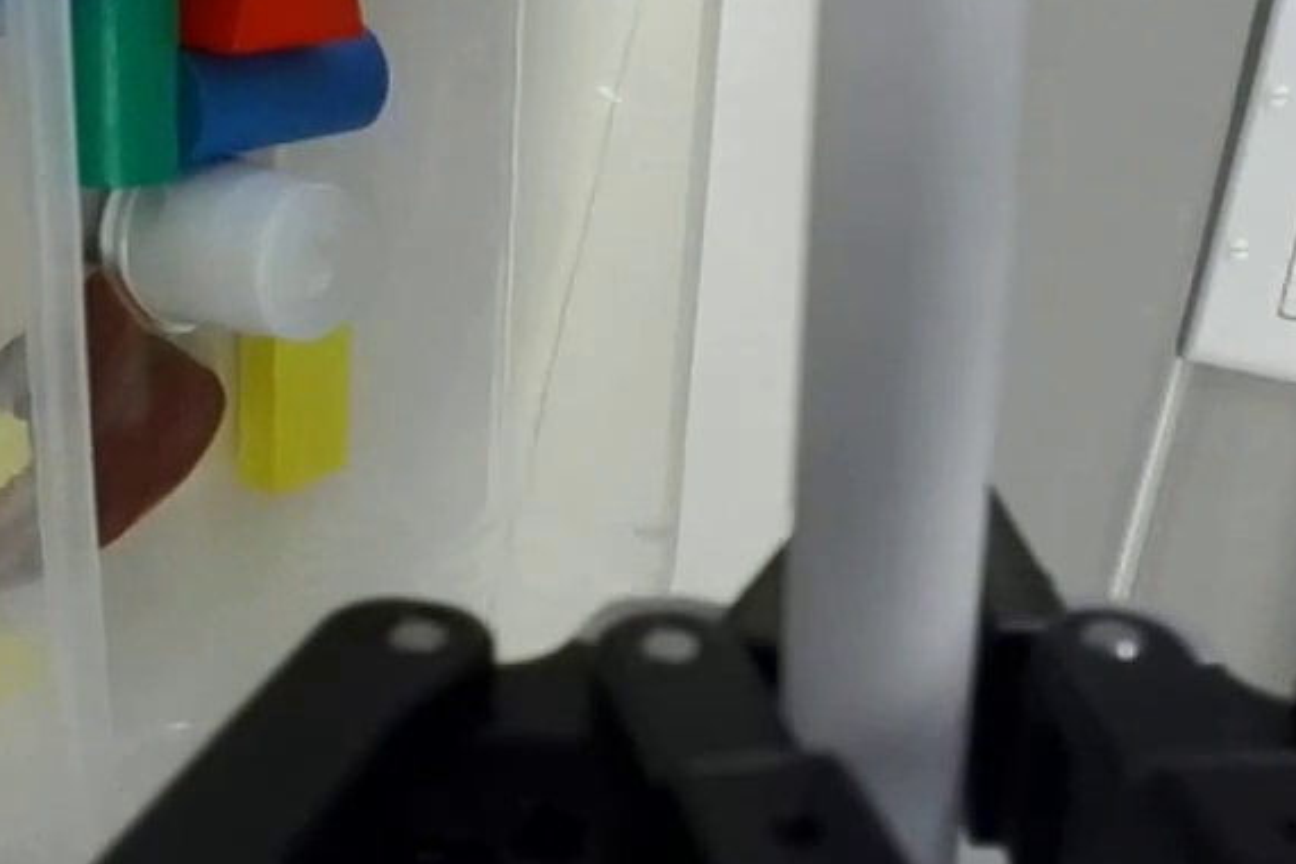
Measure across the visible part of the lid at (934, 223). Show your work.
Actual span ≈ 1.4 cm
Opposite edges: (810, 214), (1014, 230)
Apparent span = √((1014 − 810)² + (230 − 214)²) = 205 px
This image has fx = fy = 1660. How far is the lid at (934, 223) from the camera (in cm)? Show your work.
Depth = focal length × actual span ÷ apparent span = 1660 × 1.4 ÷ 205 = 11.3 cm
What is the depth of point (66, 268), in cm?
37.2
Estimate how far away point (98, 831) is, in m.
0.45
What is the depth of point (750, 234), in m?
0.55
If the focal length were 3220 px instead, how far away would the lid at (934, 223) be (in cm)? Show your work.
Depth = focal length × actual span ÷ apparent span = 3220 × 1.4 ÷ 205 = 22.0 cm
